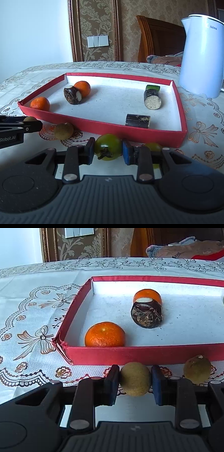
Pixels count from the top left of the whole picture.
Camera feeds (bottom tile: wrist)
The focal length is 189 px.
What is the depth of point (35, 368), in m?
0.184
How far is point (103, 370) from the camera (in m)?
0.191
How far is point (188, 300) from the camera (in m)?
0.333
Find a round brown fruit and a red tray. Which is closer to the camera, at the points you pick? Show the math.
Round brown fruit: at (135, 378), depth ≈ 13.4 cm
Red tray: at (162, 354), depth ≈ 18.5 cm
Comparison: 13.4 < 18.5
Closer: round brown fruit
